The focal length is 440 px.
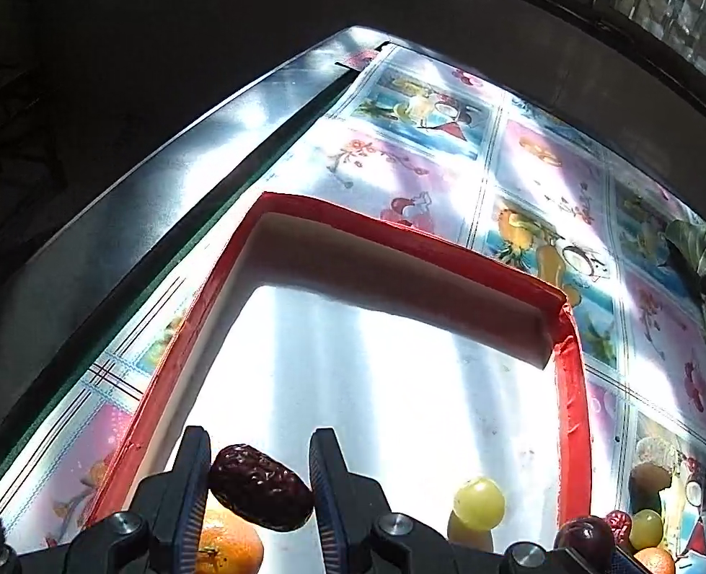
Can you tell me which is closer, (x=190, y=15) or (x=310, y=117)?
(x=310, y=117)

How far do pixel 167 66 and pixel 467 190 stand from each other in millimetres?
1353

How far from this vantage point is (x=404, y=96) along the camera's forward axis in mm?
435

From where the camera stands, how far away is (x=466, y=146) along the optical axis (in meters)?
0.404

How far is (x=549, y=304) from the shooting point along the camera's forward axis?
25.7 cm

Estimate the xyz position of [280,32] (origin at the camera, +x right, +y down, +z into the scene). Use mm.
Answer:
(-175, -760, 1155)

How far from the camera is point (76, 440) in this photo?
0.523 ft

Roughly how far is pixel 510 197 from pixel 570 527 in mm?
287

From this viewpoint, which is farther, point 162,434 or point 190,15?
point 190,15

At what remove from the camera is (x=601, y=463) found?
223mm

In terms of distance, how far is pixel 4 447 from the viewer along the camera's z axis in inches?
5.64

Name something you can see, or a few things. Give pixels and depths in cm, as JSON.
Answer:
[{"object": "red tray", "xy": [573, 386], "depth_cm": 22.4}, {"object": "wrinkled dark red date", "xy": [262, 488], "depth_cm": 10.2}]

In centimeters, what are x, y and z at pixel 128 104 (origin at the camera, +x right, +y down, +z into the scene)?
(-81.0, -71.4, 142.7)

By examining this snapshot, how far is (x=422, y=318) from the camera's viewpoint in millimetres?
250

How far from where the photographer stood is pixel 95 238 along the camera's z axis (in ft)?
0.738

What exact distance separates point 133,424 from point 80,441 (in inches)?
1.68

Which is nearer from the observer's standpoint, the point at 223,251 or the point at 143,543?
the point at 143,543

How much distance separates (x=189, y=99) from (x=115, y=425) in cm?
147.1
